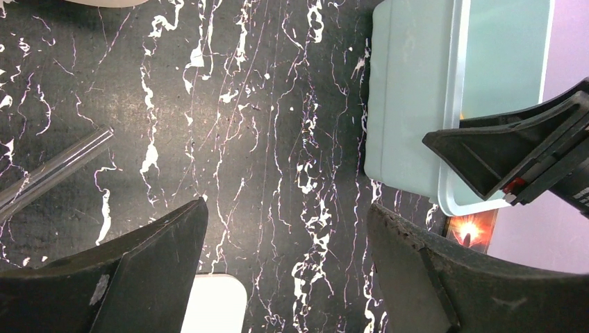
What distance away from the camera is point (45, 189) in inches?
9.71

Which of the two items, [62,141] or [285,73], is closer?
[62,141]

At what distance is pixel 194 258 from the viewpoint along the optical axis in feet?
0.432

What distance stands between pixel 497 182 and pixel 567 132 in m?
0.063

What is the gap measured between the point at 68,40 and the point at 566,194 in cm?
41.7

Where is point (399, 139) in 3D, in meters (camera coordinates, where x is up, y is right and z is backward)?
(0.037, 0.136, -0.369)

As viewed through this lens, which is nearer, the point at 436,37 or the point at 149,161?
the point at 149,161

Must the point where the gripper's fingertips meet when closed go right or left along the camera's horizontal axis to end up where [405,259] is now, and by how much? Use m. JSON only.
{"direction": "right", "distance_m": 0.041}

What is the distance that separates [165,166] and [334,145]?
0.216 metres

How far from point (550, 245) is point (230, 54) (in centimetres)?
72.3

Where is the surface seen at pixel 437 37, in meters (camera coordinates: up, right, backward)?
(0.139, 0.157, -0.314)

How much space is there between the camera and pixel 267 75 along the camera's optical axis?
1.126ft

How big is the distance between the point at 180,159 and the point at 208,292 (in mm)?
148

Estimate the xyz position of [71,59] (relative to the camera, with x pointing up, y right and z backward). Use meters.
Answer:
(0.092, -0.181, -0.246)

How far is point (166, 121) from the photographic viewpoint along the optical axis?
0.955 feet

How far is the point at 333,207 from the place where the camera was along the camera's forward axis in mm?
419

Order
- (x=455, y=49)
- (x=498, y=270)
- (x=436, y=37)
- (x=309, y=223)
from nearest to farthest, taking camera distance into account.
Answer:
(x=498, y=270) → (x=455, y=49) → (x=436, y=37) → (x=309, y=223)

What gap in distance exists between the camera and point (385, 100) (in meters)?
0.393

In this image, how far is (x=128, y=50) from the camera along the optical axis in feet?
0.876

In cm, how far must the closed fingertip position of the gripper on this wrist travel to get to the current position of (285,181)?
22.2

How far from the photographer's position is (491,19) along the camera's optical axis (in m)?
0.436

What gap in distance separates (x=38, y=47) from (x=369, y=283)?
494 mm

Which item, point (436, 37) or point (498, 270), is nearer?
point (498, 270)

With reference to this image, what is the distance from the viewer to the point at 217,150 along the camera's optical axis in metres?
0.322

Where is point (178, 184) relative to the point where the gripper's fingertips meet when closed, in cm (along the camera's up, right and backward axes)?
(0.3, -11.0, -15.4)

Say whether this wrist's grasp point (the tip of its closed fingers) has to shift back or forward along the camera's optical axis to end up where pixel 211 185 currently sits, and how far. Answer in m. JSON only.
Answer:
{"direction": "forward", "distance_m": 0.173}

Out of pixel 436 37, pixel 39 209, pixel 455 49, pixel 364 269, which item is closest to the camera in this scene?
pixel 39 209
